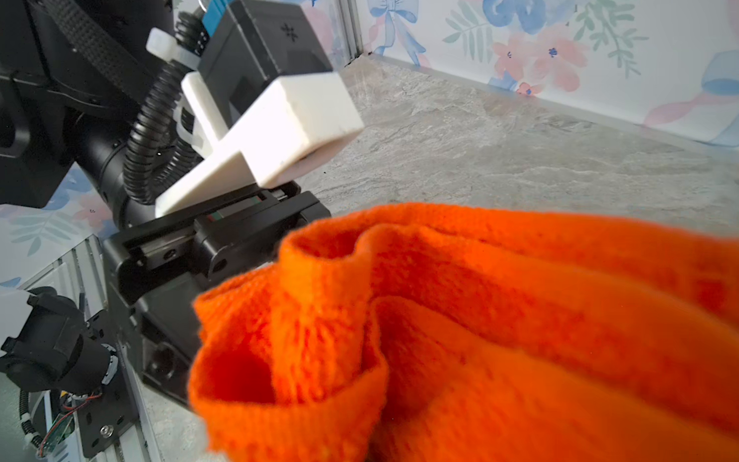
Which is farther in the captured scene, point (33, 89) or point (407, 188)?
point (407, 188)

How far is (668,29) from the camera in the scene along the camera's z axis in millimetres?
458

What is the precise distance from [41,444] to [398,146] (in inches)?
24.84

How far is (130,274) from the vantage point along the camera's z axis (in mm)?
115

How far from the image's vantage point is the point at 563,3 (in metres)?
0.508

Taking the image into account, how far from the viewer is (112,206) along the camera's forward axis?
153mm

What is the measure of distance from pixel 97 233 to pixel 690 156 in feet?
3.129

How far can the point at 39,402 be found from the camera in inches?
15.70

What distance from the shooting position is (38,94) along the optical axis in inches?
5.10

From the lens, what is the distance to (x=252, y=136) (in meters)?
0.092

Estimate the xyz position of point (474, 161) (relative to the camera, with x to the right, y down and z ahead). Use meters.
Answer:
(0.153, -0.099, 0.535)

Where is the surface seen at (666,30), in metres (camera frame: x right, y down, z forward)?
(0.352, -0.227, 0.460)

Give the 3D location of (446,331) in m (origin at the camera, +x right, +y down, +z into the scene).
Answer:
(0.015, 0.019, 0.073)

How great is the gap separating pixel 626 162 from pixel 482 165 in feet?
0.552

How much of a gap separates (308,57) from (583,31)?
1.851 feet

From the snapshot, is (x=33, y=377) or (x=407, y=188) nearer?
(x=33, y=377)

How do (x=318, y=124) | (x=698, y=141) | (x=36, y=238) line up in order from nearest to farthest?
(x=318, y=124) → (x=698, y=141) → (x=36, y=238)

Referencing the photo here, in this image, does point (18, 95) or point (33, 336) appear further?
point (33, 336)

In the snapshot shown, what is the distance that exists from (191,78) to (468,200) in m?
0.439

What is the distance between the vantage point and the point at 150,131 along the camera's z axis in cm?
11.2

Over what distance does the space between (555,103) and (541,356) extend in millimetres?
617

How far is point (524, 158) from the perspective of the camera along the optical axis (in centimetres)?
52.1

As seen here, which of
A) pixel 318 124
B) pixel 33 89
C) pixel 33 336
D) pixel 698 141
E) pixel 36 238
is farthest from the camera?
pixel 36 238
